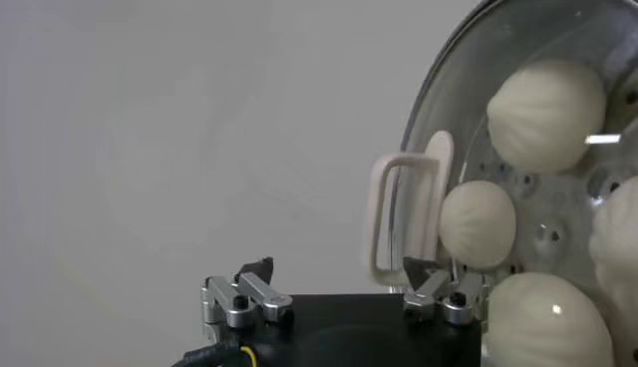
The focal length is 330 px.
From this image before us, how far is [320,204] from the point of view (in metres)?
0.544

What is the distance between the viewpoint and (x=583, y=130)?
0.198m

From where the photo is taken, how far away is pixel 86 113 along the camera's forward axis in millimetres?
500

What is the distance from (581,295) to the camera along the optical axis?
7.65 inches

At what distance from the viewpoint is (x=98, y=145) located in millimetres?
506

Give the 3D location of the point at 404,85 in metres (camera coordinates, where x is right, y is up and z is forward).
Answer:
(0.133, 0.164, 0.531)

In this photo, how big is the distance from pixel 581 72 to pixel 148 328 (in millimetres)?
644

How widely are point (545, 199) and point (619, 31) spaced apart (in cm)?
11.3

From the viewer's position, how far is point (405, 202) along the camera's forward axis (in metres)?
0.353

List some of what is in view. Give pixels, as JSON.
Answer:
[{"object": "white side handle", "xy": [409, 214]}]

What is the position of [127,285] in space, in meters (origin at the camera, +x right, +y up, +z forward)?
(-0.319, -0.162, 0.531)

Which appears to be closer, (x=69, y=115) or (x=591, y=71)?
(x=591, y=71)

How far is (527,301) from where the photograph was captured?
20.1cm

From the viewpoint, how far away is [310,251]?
55.0 centimetres

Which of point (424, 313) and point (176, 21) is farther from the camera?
point (176, 21)

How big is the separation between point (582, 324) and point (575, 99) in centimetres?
13.1

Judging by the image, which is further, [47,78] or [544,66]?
[47,78]

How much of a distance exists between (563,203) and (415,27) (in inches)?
15.77
